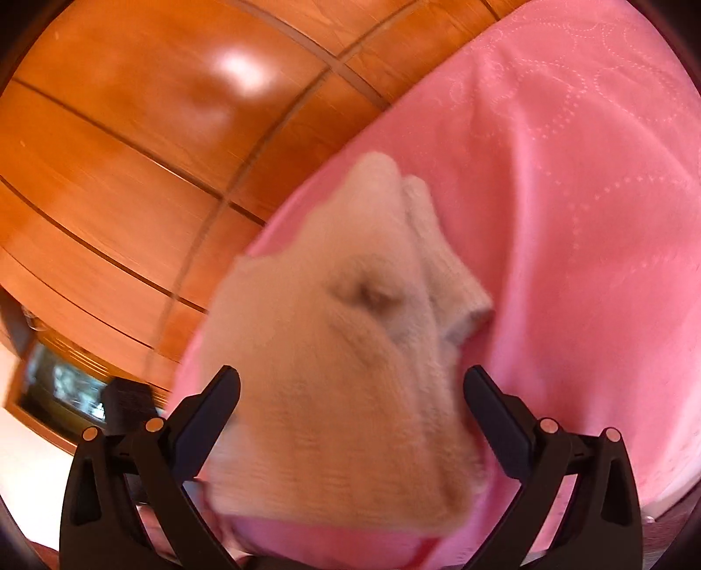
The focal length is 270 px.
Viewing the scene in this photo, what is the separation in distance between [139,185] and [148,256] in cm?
23.8

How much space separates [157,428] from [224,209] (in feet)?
2.165

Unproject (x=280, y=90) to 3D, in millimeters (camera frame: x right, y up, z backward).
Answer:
(-143, 414, -436)

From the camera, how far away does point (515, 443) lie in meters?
0.067

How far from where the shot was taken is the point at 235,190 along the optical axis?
588mm

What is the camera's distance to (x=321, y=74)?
41.9cm

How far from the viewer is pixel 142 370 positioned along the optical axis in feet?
3.288

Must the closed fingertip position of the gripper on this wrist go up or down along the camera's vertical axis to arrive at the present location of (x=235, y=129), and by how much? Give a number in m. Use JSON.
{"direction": "up", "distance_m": 0.392}

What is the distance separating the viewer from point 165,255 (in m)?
0.680

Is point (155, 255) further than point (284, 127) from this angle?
Yes

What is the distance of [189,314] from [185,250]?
0.269 m

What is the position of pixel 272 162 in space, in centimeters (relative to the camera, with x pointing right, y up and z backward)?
(-17.4, 29.1, -55.1)

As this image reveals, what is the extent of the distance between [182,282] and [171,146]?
43.5cm

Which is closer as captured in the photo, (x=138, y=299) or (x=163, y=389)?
(x=138, y=299)

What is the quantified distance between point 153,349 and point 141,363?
17.0 cm

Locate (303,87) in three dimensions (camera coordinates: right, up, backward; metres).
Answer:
(-0.094, 0.418, -0.437)

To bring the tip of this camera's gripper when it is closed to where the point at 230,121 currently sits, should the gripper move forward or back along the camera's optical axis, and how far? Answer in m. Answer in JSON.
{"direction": "forward", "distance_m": 0.340}

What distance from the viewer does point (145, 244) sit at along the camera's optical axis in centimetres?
63.8

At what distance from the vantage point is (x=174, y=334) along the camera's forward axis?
892 mm

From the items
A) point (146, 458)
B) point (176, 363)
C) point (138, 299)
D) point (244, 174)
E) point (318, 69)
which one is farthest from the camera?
point (176, 363)

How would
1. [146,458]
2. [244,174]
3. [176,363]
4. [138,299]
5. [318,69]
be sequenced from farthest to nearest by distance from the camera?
[176,363] → [138,299] → [244,174] → [318,69] → [146,458]

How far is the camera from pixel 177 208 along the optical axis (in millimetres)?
592

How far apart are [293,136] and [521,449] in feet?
2.036

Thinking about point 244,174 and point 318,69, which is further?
point 244,174

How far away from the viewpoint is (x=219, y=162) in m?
0.533

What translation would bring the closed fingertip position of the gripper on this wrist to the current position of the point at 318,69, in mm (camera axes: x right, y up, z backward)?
(-62, 484, -281)

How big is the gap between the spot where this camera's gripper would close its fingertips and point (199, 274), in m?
0.774
